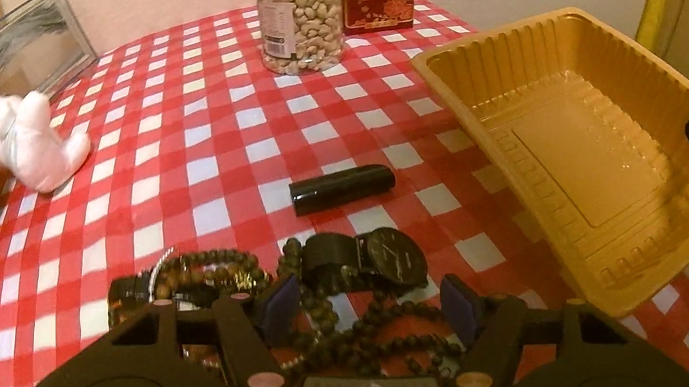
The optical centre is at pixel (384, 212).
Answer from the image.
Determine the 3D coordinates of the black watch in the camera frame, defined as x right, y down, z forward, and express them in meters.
(0.009, 0.036, 0.202)
